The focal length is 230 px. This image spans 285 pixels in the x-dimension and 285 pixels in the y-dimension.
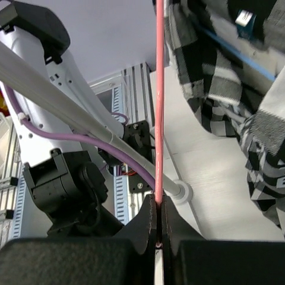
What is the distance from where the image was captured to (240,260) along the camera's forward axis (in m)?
0.029

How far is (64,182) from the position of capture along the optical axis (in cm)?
28.1

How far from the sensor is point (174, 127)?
1.957 ft

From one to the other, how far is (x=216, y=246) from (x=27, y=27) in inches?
14.77

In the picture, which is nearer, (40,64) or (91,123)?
(91,123)

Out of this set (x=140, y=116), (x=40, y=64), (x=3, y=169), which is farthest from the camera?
(x=3, y=169)

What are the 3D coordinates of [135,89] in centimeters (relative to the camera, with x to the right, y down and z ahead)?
(-1.9, -15.1, 67.6)

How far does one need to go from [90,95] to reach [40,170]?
198mm

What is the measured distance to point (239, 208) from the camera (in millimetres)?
484

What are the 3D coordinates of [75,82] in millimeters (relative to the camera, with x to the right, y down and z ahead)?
(-116, -105, 413)

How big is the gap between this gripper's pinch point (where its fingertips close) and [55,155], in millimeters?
173

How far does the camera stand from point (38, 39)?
13.56 inches

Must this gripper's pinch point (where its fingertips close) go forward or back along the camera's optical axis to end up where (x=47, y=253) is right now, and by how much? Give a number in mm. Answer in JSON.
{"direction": "back", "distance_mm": 117}

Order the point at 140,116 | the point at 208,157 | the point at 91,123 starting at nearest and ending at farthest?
the point at 91,123
the point at 208,157
the point at 140,116

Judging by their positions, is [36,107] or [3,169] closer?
[36,107]

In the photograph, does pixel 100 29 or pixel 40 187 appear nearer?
pixel 40 187

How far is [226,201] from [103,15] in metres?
0.570

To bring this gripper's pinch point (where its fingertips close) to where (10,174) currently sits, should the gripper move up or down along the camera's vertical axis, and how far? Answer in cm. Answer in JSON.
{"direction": "down", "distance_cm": 8.1}

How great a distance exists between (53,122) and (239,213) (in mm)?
408

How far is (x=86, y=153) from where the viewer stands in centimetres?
33.0

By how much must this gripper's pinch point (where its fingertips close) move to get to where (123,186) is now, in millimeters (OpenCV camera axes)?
(-54, 90, 445)

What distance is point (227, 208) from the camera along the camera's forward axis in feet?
1.622

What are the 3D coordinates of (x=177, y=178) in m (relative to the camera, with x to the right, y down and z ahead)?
(0.082, 0.086, 0.542)

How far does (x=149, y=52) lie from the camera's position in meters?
0.694

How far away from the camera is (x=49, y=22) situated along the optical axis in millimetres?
363

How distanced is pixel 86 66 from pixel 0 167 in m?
0.454

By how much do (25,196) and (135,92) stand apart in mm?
448
